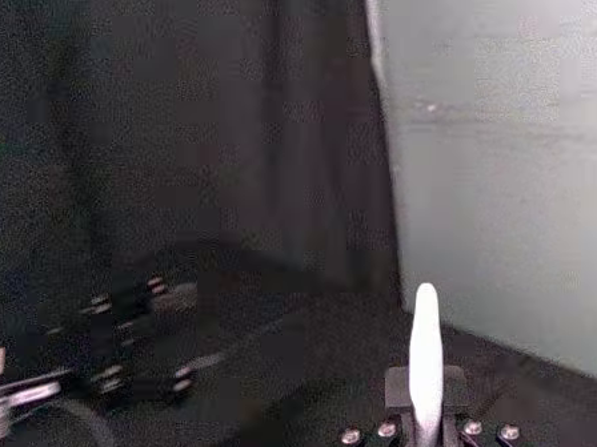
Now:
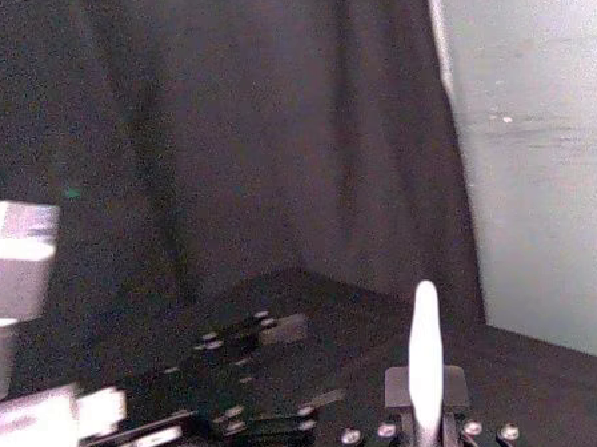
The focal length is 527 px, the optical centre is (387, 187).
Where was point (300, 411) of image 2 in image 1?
[176, 372]
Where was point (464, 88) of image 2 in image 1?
[393, 73]
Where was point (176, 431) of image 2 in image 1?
[54, 387]
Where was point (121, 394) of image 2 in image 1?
[0, 351]
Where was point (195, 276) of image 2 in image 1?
[111, 241]
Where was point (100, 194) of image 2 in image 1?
[11, 153]
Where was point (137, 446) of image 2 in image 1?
[12, 400]
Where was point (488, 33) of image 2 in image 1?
[419, 22]
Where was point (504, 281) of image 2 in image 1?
[421, 262]
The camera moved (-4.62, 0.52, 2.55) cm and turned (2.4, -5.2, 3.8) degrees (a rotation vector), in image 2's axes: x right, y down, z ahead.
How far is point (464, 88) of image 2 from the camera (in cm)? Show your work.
Same point in image 1: (393, 73)
Lens distortion: small
With the camera's turn undone = (393, 73) rotated by (-2.4, 5.2, -3.8) degrees = (434, 94)
Shift in x = 434 − 464 = -30 px
Pixels from centre = 434 − 387 = 47 px
Depth = (focal length × move right − pixels from centre × move ahead) ÷ shift = (527 × (-4.62) − 47 × 2.55) ÷ (-30) = (-2434.74 − 119.85) ÷ (-30) = -2554.59 ÷ (-30) = 85.2 cm
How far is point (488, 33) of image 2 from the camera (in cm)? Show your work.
Same point in image 1: (419, 22)
Lens distortion: small
With the camera's turn undone = (419, 22) rotated by (-2.4, 5.2, -3.8) degrees = (456, 41)
Shift in x = 456 − 488 = -32 px
Pixels from centre = 456 − 387 = 69 px
Depth = (focal length × move right − pixels from centre × move ahead) ÷ shift = (527 × (-4.62) − 69 × 2.55) ÷ (-32) = (-2434.74 − 175.95) ÷ (-32) = -2610.69 ÷ (-32) = 81.6 cm
